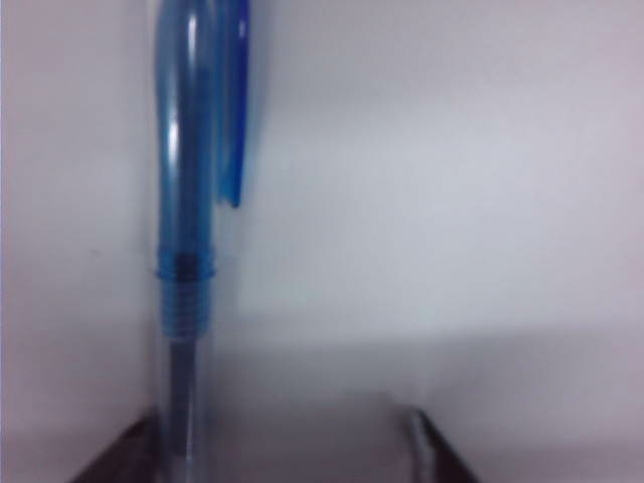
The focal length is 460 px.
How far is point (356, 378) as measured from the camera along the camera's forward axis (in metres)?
0.103

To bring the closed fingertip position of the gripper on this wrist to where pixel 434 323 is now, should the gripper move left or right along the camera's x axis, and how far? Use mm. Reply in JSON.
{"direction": "right", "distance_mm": 32}

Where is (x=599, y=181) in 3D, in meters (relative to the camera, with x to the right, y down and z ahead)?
(0.054, -0.012, 0.092)

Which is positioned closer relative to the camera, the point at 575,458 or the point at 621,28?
the point at 621,28

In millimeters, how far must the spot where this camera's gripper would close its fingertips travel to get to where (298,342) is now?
16

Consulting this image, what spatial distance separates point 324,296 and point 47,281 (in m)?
0.058

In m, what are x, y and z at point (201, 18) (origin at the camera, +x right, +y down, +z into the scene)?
(-0.021, -0.036, 0.075)

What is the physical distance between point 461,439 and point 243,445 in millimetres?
51

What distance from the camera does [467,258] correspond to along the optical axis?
0.096 meters

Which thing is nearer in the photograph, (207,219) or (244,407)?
(207,219)

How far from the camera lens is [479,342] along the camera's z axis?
0.332ft

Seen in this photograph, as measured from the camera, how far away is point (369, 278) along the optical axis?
97 mm

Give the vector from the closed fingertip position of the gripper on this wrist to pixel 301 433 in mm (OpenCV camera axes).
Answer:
(3, 8, 11)

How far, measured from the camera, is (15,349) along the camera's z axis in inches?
3.96

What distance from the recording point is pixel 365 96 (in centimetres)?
8.7

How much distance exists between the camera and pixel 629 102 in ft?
0.288

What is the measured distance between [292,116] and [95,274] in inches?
2.07

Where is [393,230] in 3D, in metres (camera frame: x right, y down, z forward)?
(0.014, -0.002, 0.094)

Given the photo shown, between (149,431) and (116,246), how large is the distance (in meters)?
0.037

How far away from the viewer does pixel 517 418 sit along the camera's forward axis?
0.349 feet

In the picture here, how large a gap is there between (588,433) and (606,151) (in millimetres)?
65

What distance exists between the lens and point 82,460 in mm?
108

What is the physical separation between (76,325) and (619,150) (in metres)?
0.117
